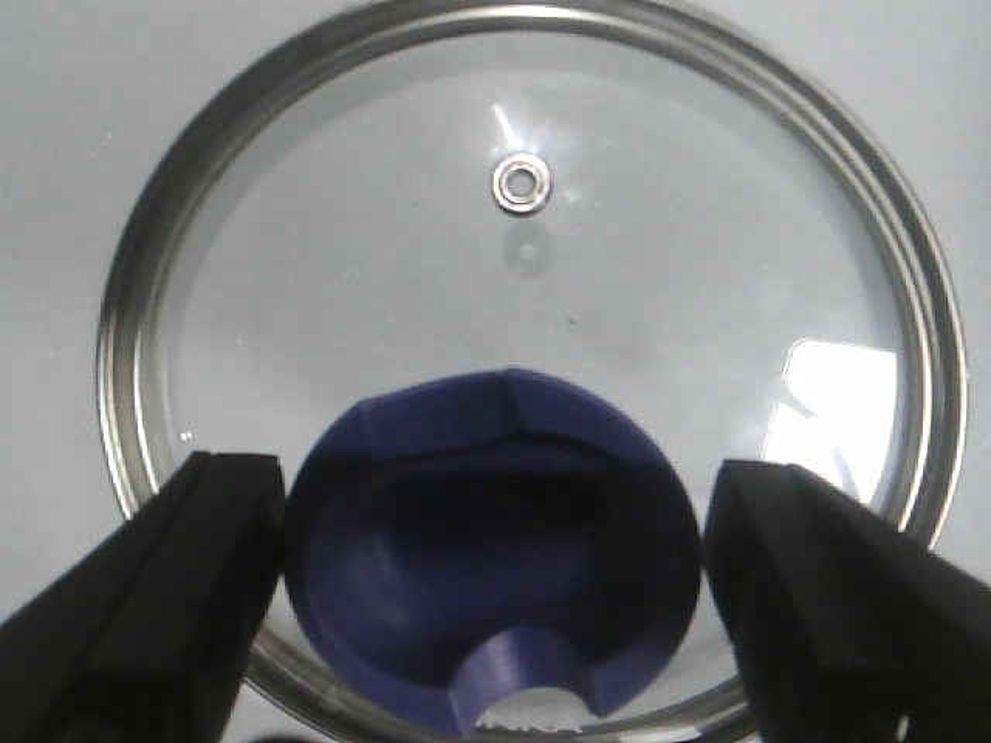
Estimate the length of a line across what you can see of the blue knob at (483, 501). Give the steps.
Physical size ≈ 5.0 cm
Opposite edges: (465, 375), (511, 694)
Size in pixels = sqrt((511 - 465)^2 + (694 - 375)^2) = 322 px
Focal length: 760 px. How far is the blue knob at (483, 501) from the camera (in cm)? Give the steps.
Depth = focal length * physical size / size in pixels = 760 * 5.0 / 322 = 11.8 cm
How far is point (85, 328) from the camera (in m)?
0.171
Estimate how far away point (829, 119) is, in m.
0.142
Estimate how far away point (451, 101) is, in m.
0.150
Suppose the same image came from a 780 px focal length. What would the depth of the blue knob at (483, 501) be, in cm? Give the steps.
Depth = focal length * physical size / size in pixels = 780 * 5.0 / 322 = 12.1 cm
